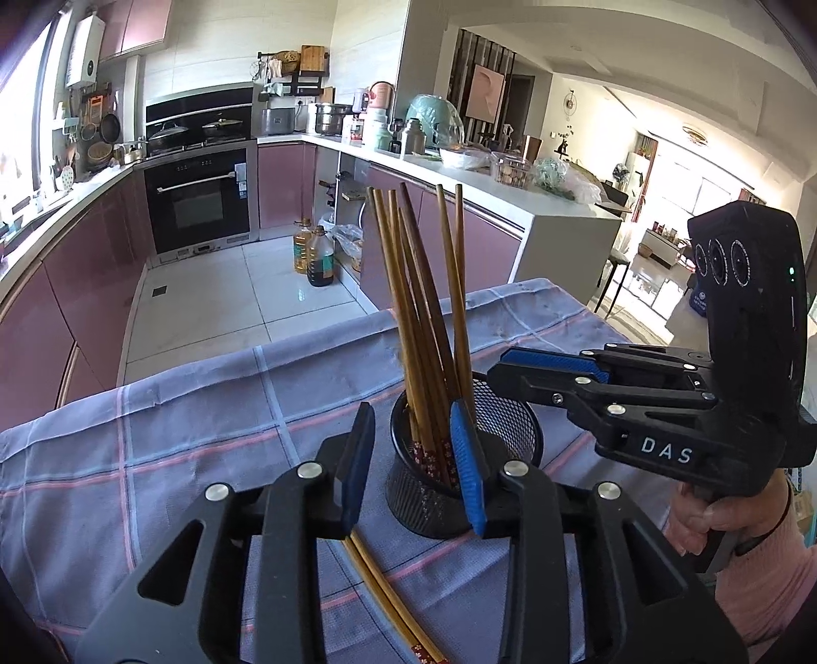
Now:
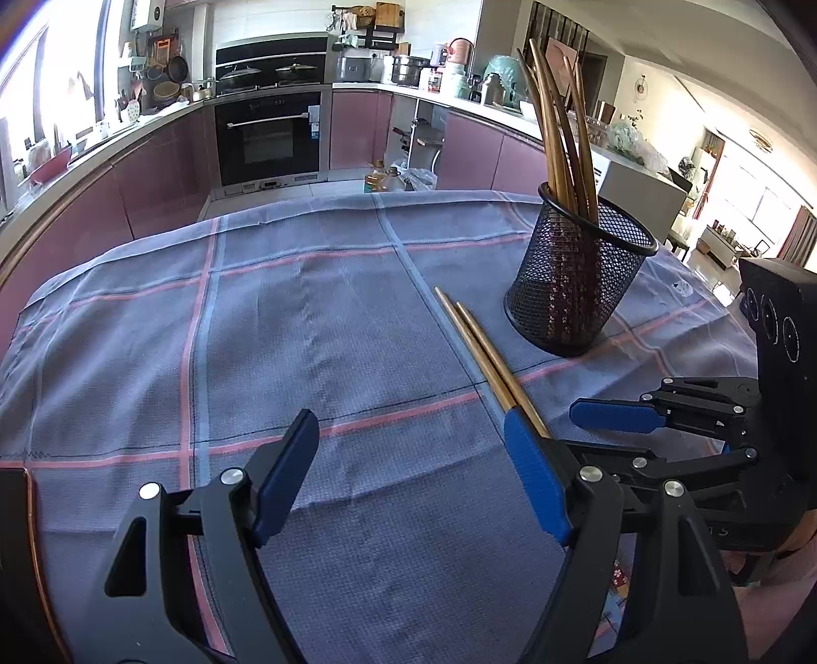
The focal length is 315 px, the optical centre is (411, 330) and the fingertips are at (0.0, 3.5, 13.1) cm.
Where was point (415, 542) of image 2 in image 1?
out of view
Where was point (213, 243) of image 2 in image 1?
[121, 428]
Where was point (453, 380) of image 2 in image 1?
[334, 584]
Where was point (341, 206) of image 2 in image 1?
[225, 376]
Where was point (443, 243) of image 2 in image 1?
[327, 413]
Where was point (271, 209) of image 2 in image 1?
[162, 382]
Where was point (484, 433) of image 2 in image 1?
[364, 625]
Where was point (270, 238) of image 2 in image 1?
[165, 426]
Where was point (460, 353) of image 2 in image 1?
[340, 558]
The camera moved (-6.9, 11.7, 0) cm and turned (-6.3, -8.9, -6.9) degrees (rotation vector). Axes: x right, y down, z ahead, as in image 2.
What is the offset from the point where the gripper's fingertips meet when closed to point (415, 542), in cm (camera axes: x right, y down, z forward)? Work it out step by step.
In image 1: out of view, so can't triangulate
Depth ≈ 11.5 cm
Right of the camera ≈ 0.2 cm
Down from the camera ≈ 9.3 cm
From the fingertips = (right, down, depth) - fingertips = (0.2, 9.3, 11.5) - (0.0, 3.5, 13.1) = (0.2, 5.8, -1.6) cm
Would the fingertips close on that exact spot? no
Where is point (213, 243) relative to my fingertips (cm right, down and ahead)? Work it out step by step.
In image 1: (121, 428)
Lens distortion: too large to triangulate
Depth ≈ 24.0 cm
Right of the camera ≈ -18.2 cm
Down from the camera ≈ -8.0 cm
From the fingertips = (right, down, depth) - fingertips = (-18.2, -8.0, 24.0) - (0.0, 3.5, 13.1) = (-18.2, -11.5, 10.9) cm
Would the fingertips close on that exact spot? no
